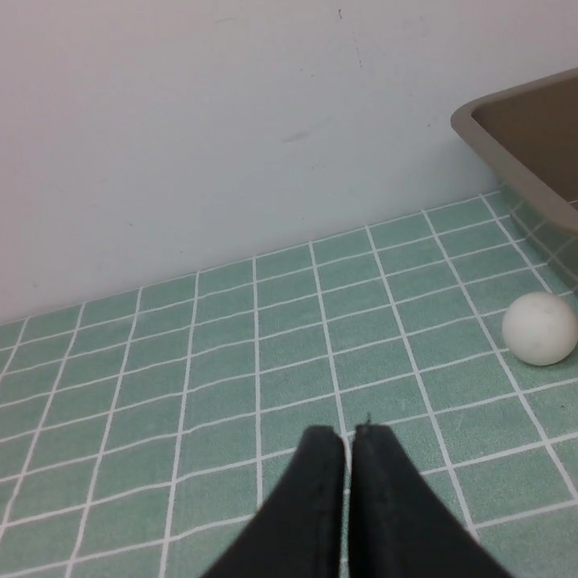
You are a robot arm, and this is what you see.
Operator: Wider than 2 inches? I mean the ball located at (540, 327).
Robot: no
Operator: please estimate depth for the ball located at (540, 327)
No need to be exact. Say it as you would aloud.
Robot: fifteen inches
